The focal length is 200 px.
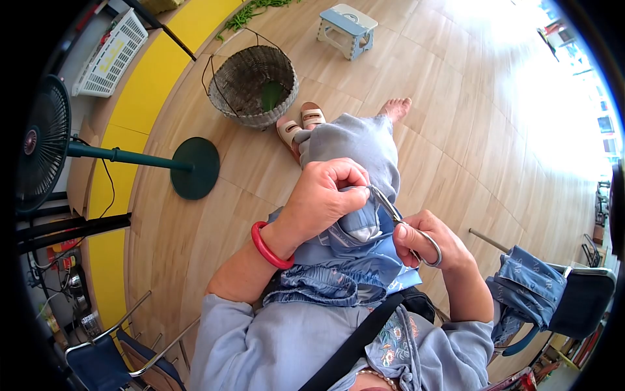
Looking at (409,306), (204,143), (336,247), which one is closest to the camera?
(336,247)

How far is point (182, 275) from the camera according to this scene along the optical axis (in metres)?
0.877

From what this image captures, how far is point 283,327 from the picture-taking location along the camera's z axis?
0.692 feet

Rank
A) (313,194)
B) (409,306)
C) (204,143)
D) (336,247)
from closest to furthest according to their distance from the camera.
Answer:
(313,194), (336,247), (409,306), (204,143)

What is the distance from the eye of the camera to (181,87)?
0.786m

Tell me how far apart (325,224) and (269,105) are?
0.801m

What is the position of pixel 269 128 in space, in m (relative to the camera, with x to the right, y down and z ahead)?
(-0.232, -0.356, 0.814)

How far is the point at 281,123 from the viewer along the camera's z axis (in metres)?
0.791

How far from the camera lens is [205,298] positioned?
258 millimetres

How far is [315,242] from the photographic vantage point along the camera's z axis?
0.926 feet

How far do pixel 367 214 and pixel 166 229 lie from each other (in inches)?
44.44

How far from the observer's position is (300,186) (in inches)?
8.09

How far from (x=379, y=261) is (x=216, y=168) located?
0.807 metres

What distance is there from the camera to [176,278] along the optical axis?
0.879 m

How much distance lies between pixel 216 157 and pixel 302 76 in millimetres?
558

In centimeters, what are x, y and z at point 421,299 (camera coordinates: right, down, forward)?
(20.2, 18.6, 34.0)

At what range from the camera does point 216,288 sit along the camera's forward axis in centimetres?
26.3

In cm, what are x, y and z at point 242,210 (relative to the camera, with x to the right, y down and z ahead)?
(-36.0, 0.7, 85.7)

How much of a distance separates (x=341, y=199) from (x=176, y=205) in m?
1.014

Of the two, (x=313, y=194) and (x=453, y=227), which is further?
(x=453, y=227)

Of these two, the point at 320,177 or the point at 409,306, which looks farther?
the point at 409,306

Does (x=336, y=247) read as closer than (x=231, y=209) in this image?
Yes

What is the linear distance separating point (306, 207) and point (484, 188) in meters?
1.161
